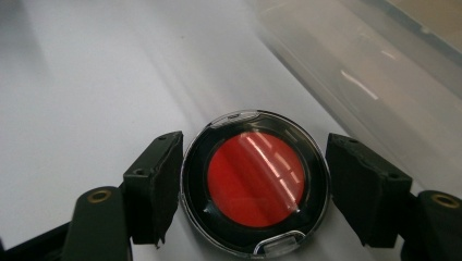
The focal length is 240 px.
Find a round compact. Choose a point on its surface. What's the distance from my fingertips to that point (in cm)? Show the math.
Where the fingertips would meet: at (249, 144), depth ≈ 11.2 cm
Round compact: at (255, 179), depth ≈ 8.3 cm
Forward = object depth − fingertip depth = 8.3 − 11.2 = -2.9 cm
Right of the fingertips ≈ 0.0 cm
Down from the fingertips ≈ 1.1 cm
Straight-line distance = √(forward² + right² + down²) = √((-2.9)² + 0.0² + 1.1²) = 3.1 cm
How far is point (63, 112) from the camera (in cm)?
12.5
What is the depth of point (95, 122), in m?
0.123
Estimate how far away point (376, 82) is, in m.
0.133
